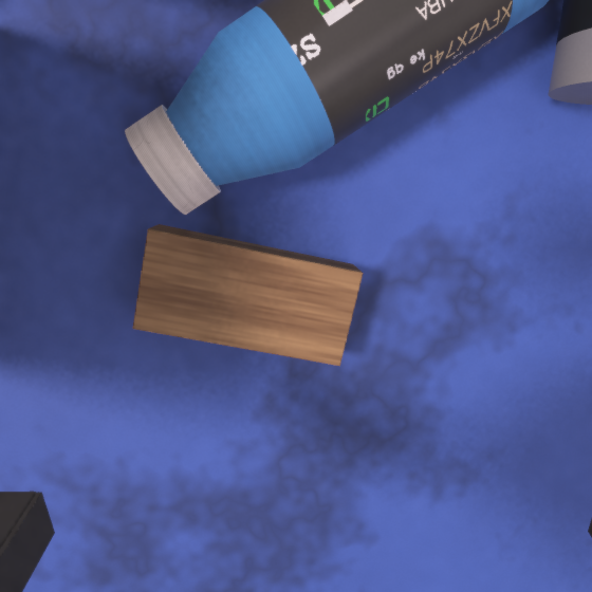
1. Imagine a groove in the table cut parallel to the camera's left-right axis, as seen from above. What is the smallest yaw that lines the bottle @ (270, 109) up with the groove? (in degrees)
33
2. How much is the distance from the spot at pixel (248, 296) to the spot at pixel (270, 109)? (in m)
0.062
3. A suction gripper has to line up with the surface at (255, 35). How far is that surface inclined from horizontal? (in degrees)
35
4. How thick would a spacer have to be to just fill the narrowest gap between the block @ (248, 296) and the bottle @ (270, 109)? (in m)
0.008
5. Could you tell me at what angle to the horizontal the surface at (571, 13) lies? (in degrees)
88
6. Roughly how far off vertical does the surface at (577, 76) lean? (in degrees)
19
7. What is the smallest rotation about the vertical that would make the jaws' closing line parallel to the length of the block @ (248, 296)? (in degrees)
14
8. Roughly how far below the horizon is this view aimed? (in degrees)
76
